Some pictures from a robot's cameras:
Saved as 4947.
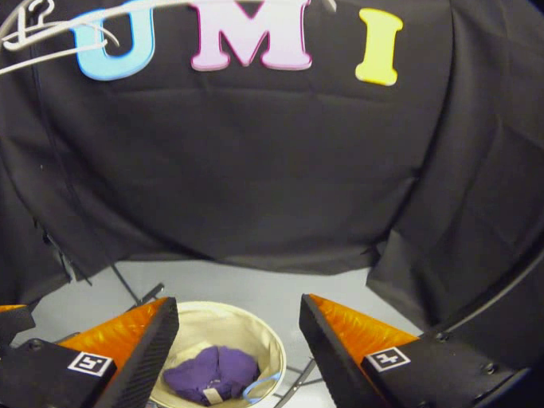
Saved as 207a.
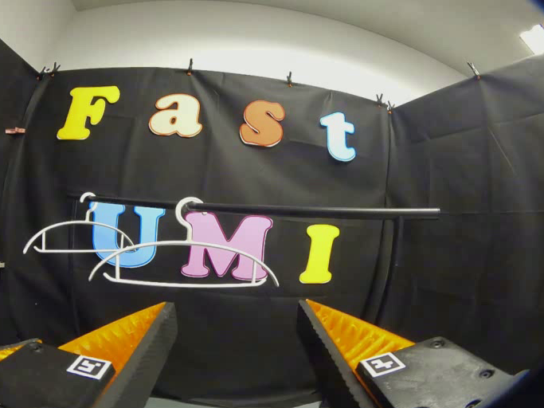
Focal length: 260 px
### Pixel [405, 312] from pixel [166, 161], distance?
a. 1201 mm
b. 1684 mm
a. 1201 mm

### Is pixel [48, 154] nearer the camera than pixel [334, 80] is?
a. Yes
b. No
a. Yes

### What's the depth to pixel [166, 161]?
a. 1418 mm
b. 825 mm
b. 825 mm

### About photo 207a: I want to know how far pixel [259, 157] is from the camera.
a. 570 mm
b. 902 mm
b. 902 mm

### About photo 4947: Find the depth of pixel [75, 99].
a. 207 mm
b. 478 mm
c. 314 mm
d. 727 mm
b. 478 mm

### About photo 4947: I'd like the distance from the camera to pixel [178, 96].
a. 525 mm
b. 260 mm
a. 525 mm

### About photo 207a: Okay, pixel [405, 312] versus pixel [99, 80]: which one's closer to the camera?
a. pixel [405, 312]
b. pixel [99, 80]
b. pixel [99, 80]

